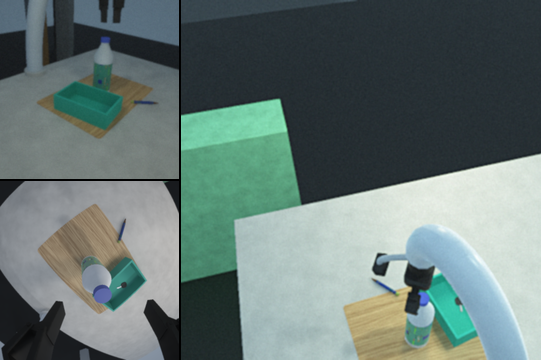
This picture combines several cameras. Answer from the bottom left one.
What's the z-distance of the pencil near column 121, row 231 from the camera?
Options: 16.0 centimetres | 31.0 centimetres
31.0 centimetres
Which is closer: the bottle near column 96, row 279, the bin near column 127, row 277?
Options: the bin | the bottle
the bottle
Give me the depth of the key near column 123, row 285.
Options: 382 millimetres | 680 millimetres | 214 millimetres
382 millimetres
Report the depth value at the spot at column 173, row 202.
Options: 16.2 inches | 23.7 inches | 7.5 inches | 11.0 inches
11.0 inches
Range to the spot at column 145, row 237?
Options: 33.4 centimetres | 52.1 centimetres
33.4 centimetres
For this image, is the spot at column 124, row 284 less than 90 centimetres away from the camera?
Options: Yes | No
Yes
